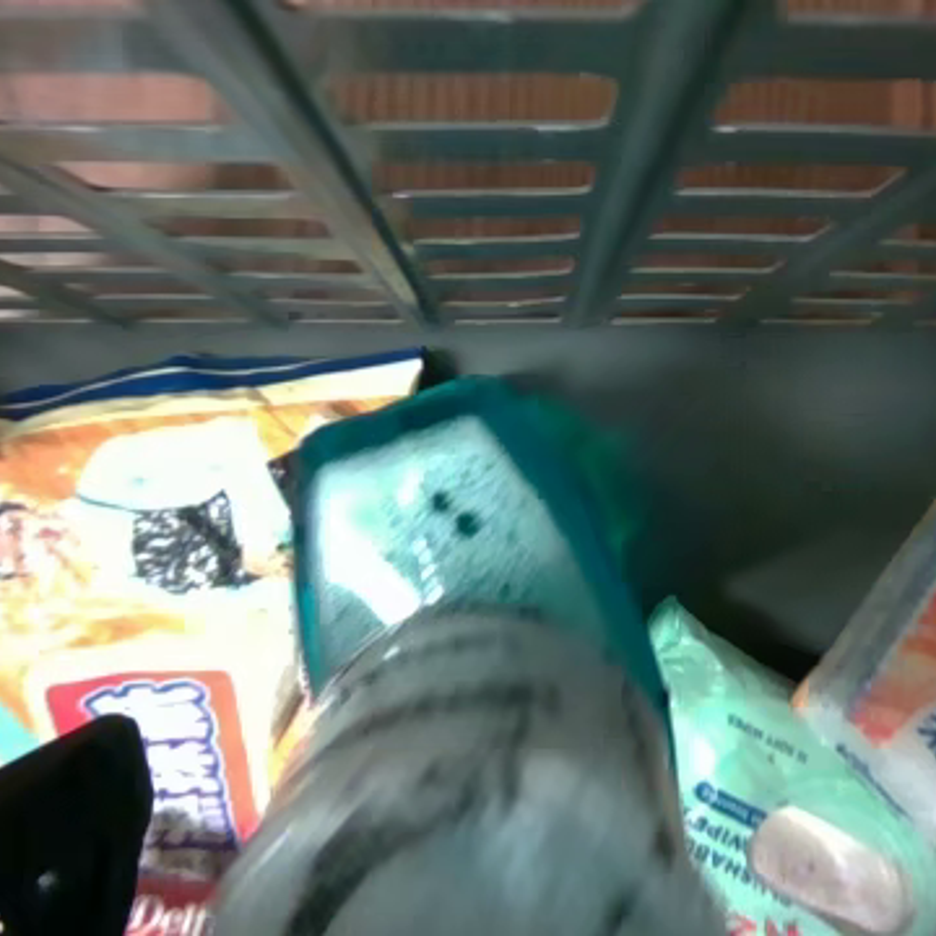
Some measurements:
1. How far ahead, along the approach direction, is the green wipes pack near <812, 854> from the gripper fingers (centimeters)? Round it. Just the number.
7
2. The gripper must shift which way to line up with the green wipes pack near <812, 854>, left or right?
right
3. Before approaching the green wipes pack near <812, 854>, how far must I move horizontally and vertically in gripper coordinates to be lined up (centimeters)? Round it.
6 to the right and 10 down
